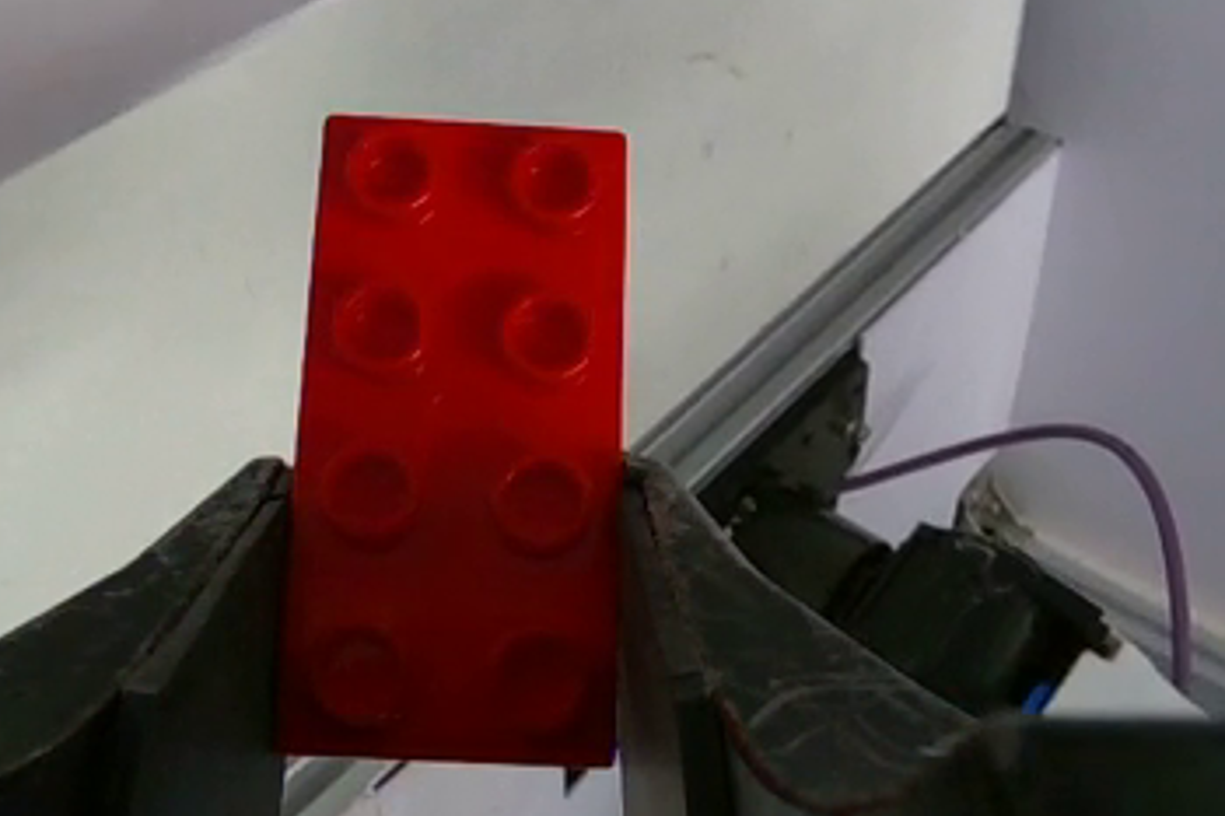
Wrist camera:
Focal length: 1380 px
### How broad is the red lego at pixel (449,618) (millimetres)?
32 millimetres

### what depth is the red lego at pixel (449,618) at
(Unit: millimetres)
134 millimetres

